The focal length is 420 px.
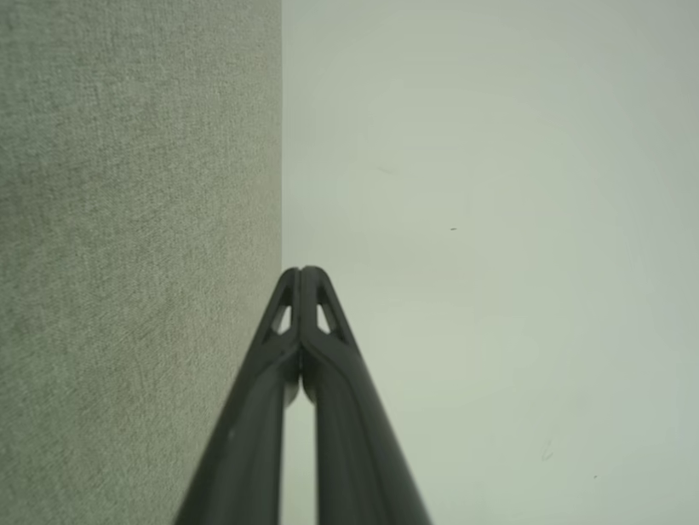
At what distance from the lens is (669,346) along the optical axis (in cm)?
51.5

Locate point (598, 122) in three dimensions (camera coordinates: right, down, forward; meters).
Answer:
(0.247, -0.140, 0.439)

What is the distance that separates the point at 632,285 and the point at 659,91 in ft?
0.66

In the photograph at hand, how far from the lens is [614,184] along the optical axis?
1.490ft

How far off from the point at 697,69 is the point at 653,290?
0.23m

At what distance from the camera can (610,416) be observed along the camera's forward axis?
1.794 feet

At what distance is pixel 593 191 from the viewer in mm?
456

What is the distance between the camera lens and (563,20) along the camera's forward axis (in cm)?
41.4

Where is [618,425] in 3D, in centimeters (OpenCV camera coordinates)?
(32.1, 19.6, 54.8)

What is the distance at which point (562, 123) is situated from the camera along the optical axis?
0.44 metres

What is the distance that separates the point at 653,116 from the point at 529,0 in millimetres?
170

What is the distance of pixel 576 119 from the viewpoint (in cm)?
43.9

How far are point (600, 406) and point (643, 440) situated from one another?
0.07 m

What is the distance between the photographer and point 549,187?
45.7 centimetres

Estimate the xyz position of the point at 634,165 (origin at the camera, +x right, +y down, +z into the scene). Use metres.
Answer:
(0.287, -0.098, 0.450)

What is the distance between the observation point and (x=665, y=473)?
1.854 ft
